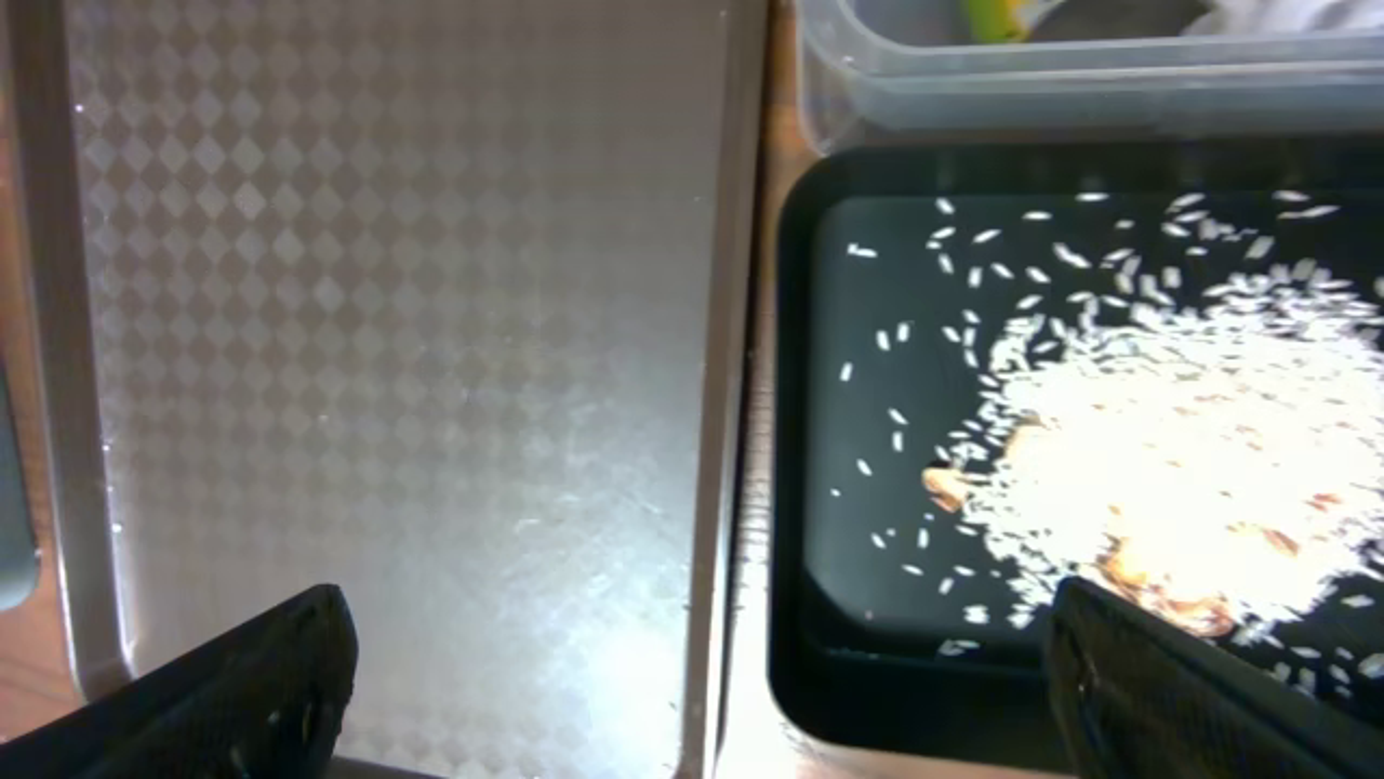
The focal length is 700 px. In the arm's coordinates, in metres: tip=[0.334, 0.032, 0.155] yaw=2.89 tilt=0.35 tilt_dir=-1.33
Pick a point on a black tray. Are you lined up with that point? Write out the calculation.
Black tray: pixel (872, 693)
Spot straight below the gripper: (763, 437)
Offset right in the image ~ 0.040 m
Offset up in the image ~ -0.094 m
Image right, in the arm's axes = (cos(yaw), sin(yaw)) = (cos(2.89), sin(2.89)) = (-0.969, 0.249)
Image up, in the arm's axes = (-sin(yaw), cos(yaw)) = (-0.249, -0.969)
Move = offset right * image right + offset up * image up = 0.040 * (-0.969, 0.249) + (-0.094) * (-0.249, -0.969) = (-0.015, 0.101) m
Goal = tip + move = (0.334, 0.032) + (-0.015, 0.101) = (0.319, 0.133) m
Distance to move = sqrt((-0.015)**2 + 0.101**2) = 0.102 m
Lined up (within 0.02 m)? 0.102 >= 0.02, so no
